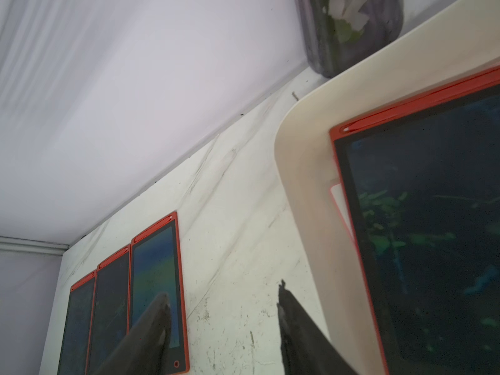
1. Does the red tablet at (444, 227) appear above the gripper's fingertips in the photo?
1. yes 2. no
1
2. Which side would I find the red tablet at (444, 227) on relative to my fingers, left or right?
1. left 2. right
2
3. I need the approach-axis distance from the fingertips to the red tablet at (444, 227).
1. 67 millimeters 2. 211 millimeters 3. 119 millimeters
1
